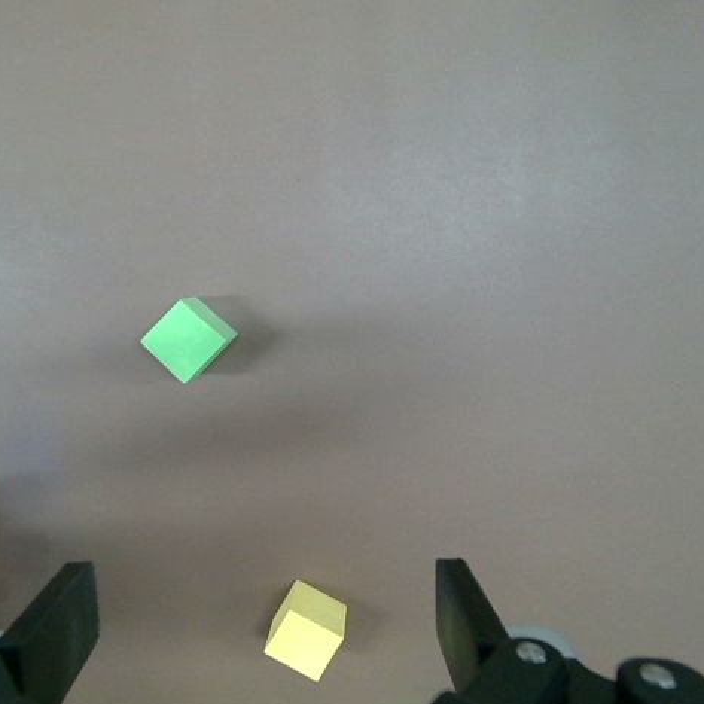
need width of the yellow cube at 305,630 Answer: That'd be about 0.073 meters.
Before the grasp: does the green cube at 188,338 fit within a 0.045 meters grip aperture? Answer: No.
